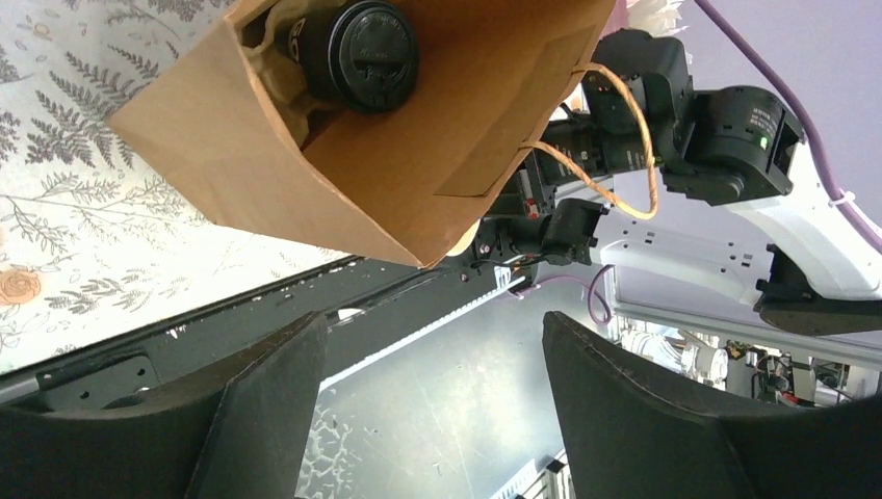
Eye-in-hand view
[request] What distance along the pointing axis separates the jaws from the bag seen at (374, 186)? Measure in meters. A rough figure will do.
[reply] 0.16
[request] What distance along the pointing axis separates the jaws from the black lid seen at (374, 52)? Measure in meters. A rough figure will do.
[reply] 0.28
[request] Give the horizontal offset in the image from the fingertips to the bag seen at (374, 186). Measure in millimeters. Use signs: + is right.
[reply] -46
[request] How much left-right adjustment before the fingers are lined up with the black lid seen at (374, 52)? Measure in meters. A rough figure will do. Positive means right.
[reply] -0.05
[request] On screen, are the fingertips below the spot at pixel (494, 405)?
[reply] no
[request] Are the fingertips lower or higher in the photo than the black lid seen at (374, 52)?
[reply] lower
